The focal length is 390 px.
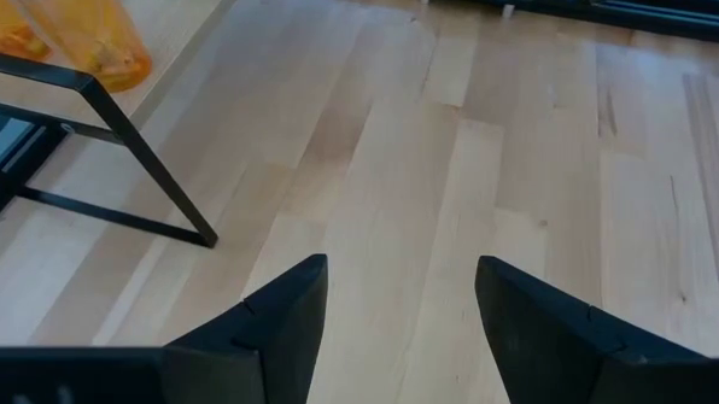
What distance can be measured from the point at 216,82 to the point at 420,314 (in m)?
0.33

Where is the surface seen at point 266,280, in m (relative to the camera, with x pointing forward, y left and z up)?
(0.322, 0.077, -0.065)

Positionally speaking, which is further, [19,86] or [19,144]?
[19,144]

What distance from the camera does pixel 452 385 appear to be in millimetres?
279

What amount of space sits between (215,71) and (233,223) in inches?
7.88

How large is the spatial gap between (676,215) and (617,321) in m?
0.38

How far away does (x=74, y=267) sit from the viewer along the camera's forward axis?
32.9cm

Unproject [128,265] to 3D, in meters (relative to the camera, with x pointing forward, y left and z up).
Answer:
(0.329, 0.194, -0.054)

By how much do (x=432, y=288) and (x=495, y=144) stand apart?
0.17 m

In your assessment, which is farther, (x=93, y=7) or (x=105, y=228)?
(x=105, y=228)

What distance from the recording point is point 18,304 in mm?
313

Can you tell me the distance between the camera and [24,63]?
190 mm

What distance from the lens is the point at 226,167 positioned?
0.38m

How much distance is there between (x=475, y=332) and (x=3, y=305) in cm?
37.5

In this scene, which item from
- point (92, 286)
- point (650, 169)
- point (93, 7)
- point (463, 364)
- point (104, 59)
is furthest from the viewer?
point (650, 169)

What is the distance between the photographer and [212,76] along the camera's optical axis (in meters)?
0.44

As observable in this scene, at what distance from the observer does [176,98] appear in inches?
16.76

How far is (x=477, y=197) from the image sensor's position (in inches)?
14.13

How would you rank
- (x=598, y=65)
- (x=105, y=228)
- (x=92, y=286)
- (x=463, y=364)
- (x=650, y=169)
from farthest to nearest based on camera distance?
(x=598, y=65) → (x=650, y=169) → (x=105, y=228) → (x=92, y=286) → (x=463, y=364)

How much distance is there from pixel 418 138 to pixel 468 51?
149 millimetres

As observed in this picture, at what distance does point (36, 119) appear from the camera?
226 millimetres

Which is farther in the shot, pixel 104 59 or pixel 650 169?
pixel 650 169

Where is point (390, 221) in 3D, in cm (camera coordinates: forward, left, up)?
(34.8, -2.8, -1.7)
